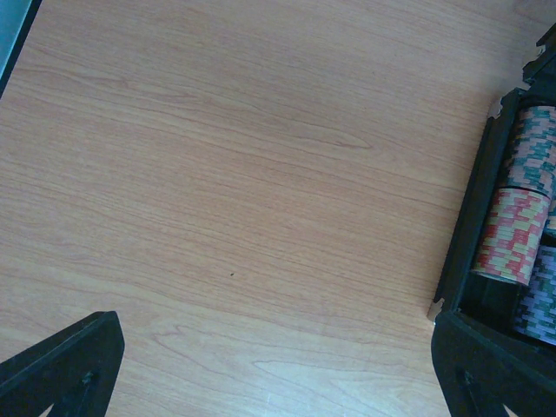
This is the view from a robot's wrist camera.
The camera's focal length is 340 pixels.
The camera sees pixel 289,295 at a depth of 28 cm.
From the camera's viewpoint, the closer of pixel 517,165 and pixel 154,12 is pixel 517,165.
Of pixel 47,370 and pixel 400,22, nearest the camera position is pixel 47,370.
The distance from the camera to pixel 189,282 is 28 cm.
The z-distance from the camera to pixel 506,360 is 7 cm.
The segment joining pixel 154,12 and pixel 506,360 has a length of 36 cm.
